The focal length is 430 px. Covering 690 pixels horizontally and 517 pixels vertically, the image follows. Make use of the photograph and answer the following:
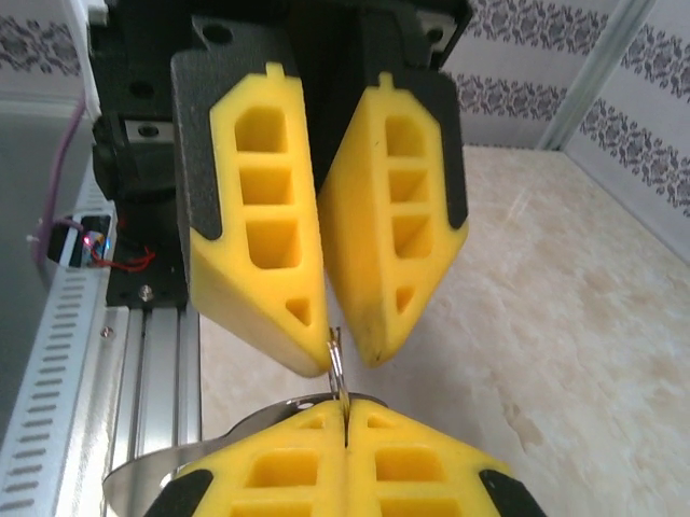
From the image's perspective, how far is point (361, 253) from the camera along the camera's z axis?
4.10 inches

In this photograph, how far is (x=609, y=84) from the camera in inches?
31.53

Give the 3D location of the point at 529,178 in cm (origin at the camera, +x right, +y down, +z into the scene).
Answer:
(32.5, -15.0, 74.4)

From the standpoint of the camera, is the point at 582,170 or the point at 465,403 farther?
the point at 582,170

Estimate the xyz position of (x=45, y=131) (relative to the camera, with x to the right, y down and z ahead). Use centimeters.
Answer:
(-39.6, -17.3, 55.4)

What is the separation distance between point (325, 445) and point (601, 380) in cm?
46.8

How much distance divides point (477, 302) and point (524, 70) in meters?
0.534

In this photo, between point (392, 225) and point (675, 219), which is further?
point (675, 219)

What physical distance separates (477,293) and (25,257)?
47.6 cm

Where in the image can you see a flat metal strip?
[260,421]

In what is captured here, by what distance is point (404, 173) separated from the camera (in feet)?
0.327

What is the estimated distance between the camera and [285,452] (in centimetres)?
7.1

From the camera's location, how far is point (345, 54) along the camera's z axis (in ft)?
0.360

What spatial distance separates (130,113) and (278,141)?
52 millimetres

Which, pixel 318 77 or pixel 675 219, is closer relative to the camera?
pixel 318 77

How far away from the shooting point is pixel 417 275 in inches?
3.81

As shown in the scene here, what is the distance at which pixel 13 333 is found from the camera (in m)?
0.349

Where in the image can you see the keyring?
[337, 368]

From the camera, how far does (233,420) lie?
33.4cm
